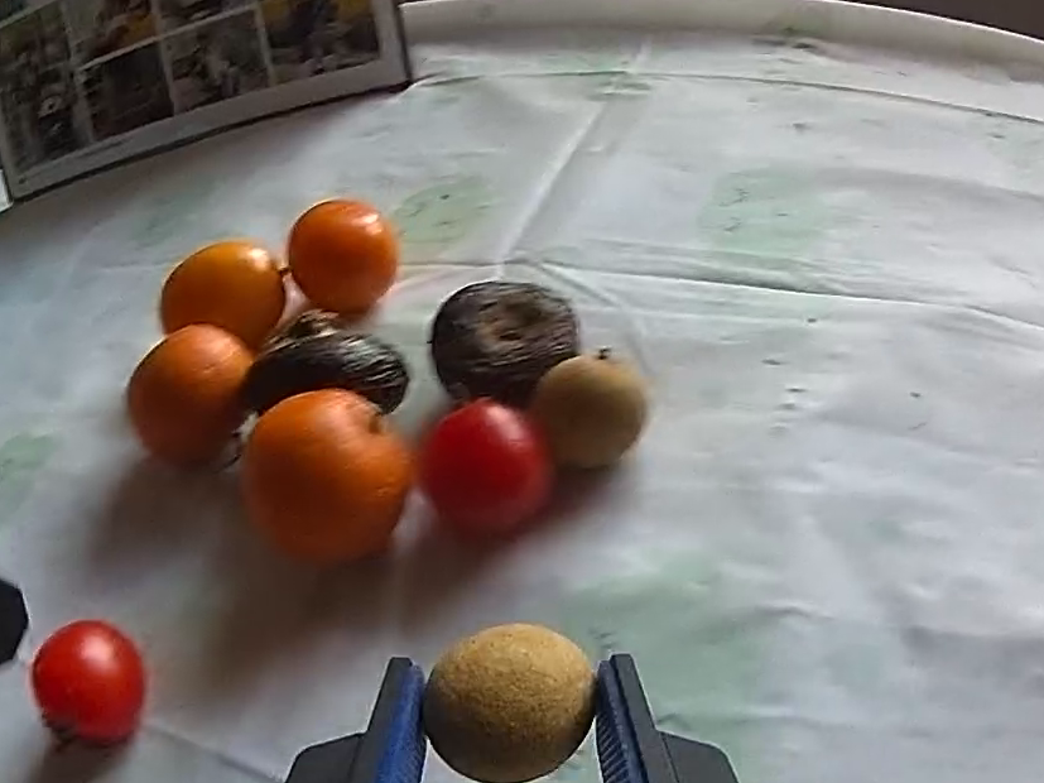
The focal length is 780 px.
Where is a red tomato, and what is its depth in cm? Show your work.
Location: (486, 466)
Edge pixels: (450, 413), (521, 523)
Size in pixels = √((521 - 450)² + (523 - 413)²) = 131 px
True size ≈ 2.8 cm
Depth = focal length × true size / size in pixels = 780 × 2.8 / 131 = 16.7 cm
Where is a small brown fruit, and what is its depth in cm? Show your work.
Location: (591, 409)
Edge pixels: (568, 360), (620, 459)
Size in pixels = √((620 - 568)² + (459 - 360)²) = 112 px
True size ≈ 2.5 cm
Depth = focal length × true size / size in pixels = 780 × 2.5 / 112 = 17.4 cm
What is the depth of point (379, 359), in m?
0.19
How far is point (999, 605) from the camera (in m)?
0.14
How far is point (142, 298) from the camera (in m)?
0.28
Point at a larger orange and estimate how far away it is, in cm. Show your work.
Location: (325, 461)
Edge pixels: (297, 557), (352, 393)
Size in pixels = √((352 - 297)² + (557 - 393)²) = 173 px
True size ≈ 3.7 cm
Depth = focal length × true size / size in pixels = 780 × 3.7 / 173 = 16.7 cm
